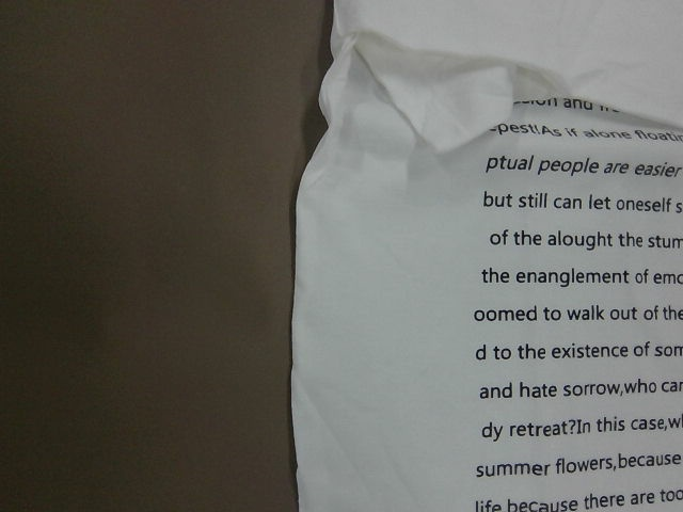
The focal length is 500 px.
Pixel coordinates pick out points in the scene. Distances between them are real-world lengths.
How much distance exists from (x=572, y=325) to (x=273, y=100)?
0.219 metres

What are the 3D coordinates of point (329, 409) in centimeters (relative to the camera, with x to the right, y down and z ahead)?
(-0.7, 8.2, 27.1)

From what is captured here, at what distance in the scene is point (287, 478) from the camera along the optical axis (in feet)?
0.883

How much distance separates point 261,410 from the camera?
0.879 ft

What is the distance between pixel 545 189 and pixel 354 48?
140 millimetres

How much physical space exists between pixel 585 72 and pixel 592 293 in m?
0.136

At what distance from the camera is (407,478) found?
0.913 feet

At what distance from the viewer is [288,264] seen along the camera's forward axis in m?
0.272

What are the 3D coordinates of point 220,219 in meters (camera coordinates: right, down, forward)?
(-0.065, -0.021, 0.267)

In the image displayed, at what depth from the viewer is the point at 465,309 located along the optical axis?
28.8 cm

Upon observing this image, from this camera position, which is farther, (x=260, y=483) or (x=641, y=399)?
(x=641, y=399)

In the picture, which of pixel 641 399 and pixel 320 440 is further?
pixel 641 399

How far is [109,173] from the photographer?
0.844 feet

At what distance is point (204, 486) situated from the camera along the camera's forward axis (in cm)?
26.1

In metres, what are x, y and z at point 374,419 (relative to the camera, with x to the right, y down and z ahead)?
(0.018, 0.090, 0.276)

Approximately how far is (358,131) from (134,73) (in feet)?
0.399

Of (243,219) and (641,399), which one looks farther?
(641,399)

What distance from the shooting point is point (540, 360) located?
11.59 inches

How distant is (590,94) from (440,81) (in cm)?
9.8

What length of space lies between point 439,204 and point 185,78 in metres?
0.156

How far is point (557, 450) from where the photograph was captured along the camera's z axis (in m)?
0.291
